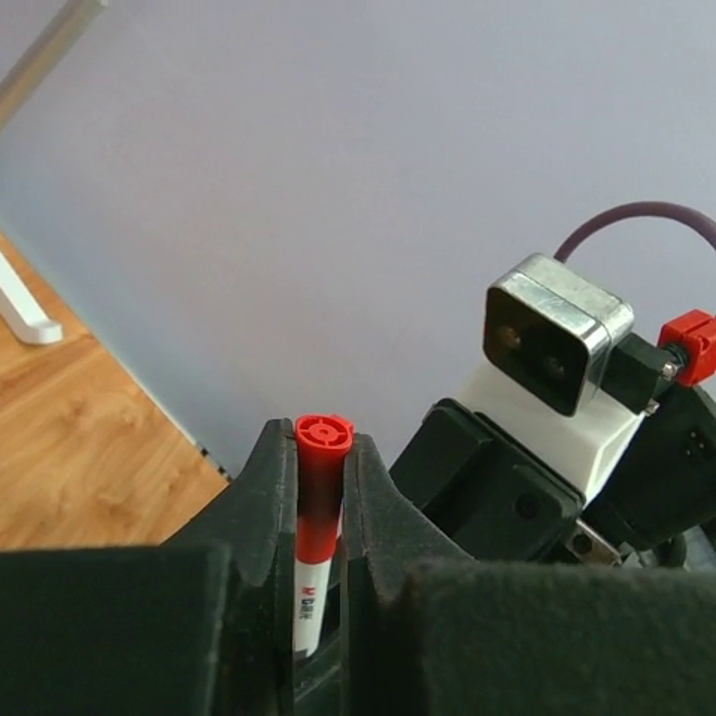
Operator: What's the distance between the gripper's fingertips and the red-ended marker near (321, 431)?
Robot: about 0.7 inches
